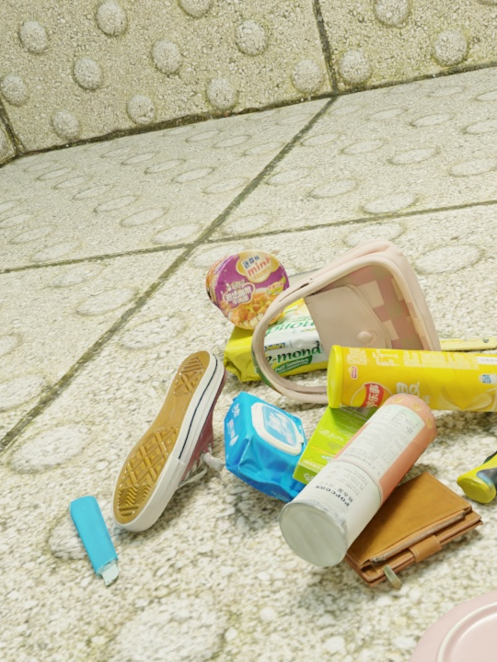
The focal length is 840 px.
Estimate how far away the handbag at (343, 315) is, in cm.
107.4
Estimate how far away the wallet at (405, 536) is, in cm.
82.5
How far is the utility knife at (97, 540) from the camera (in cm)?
94.2
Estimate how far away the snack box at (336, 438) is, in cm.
94.5
